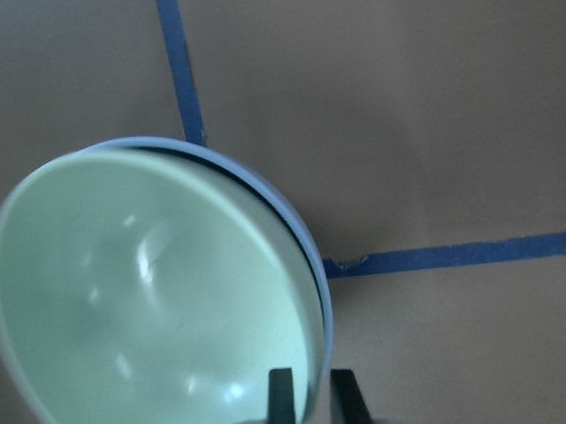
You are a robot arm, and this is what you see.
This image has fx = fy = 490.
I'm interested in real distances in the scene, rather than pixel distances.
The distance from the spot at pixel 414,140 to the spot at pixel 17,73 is 19.6 centimetres.
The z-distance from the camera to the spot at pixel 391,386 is 23.4 centimetres.
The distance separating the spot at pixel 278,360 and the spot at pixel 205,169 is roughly 8.7 centimetres.
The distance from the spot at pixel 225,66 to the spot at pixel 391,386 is 16.9 centimetres.
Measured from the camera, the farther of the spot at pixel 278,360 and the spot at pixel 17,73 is the spot at pixel 17,73.
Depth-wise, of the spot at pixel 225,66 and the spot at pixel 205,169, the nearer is the spot at pixel 205,169.
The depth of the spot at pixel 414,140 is 20.7 centimetres.
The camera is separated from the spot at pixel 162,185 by 20.4 centimetres.
